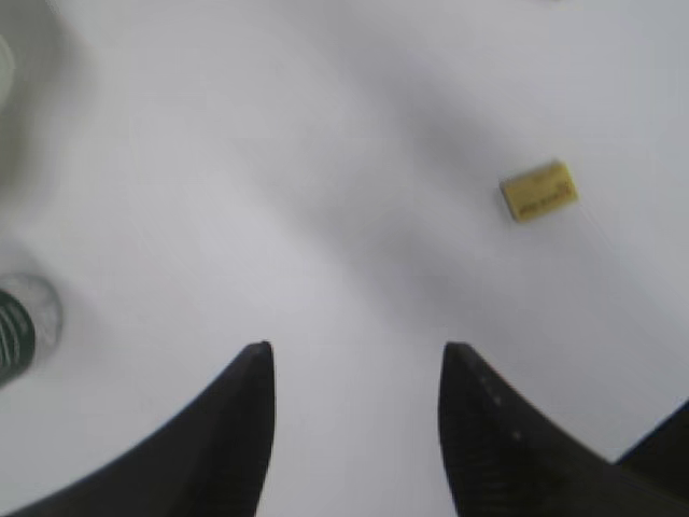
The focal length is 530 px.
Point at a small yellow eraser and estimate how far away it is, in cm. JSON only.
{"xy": [536, 193], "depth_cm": 26.8}
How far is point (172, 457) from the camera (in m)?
0.074
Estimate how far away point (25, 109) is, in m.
0.284
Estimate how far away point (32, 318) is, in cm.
27.3
